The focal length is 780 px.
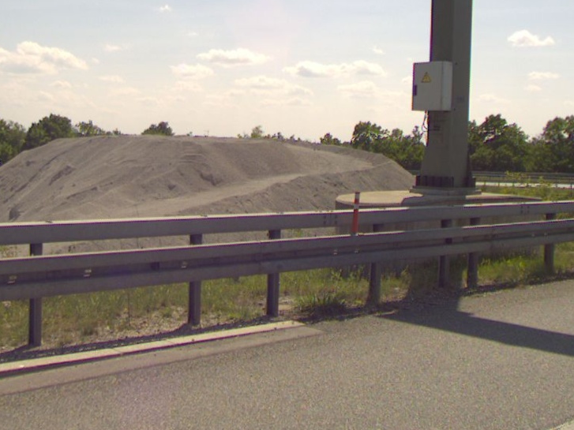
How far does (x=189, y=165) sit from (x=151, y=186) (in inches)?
176

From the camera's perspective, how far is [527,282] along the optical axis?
10272 millimetres

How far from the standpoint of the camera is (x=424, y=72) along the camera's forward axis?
12.8 m

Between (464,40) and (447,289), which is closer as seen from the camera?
(447,289)

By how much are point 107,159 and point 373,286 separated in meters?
63.1

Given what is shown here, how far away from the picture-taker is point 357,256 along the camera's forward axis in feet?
27.6

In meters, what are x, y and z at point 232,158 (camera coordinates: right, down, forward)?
(-4.71, -4.65, 66.85)

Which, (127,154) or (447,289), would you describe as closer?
(447,289)

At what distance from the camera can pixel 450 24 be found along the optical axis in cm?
1281

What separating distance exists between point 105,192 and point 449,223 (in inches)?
1888

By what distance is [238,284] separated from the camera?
10073 mm

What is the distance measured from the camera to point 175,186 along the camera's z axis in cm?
6009

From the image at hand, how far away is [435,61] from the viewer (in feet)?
41.5

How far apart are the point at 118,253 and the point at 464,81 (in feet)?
27.1

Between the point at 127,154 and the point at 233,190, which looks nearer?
the point at 233,190

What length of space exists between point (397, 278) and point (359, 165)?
212ft

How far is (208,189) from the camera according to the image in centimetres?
6065

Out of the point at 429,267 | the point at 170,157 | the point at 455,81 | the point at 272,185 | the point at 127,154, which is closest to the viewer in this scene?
the point at 429,267

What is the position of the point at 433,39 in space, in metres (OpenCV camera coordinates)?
(2.29, -2.70, 12.93)

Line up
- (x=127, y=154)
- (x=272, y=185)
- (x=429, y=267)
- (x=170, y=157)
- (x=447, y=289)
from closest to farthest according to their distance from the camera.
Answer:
(x=447, y=289), (x=429, y=267), (x=272, y=185), (x=170, y=157), (x=127, y=154)

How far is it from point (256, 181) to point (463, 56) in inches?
2045

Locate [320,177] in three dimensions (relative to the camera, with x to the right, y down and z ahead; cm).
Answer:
(250, -292, 6263)

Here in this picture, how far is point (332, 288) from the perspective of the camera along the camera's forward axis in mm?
9841
